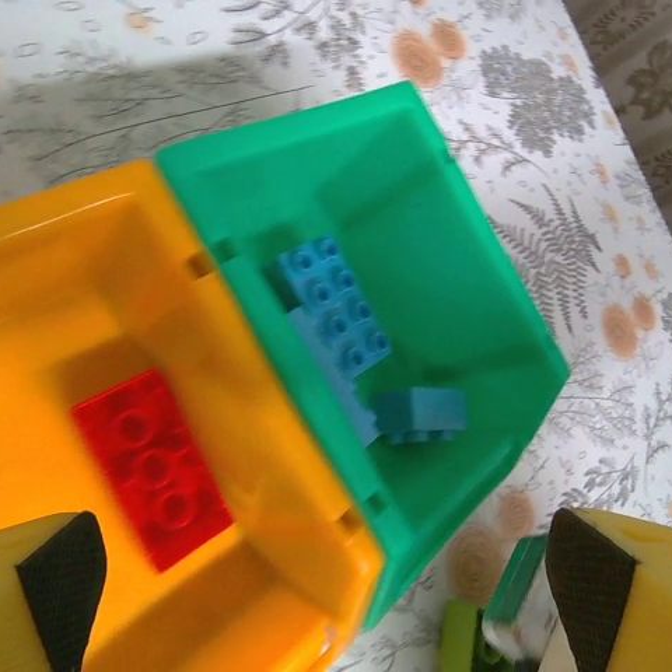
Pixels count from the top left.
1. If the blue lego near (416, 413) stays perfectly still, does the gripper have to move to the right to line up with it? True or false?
True
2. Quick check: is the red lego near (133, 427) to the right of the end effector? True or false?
False
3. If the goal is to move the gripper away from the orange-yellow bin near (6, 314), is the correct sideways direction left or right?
right
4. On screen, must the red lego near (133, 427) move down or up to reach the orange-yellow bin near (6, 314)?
up
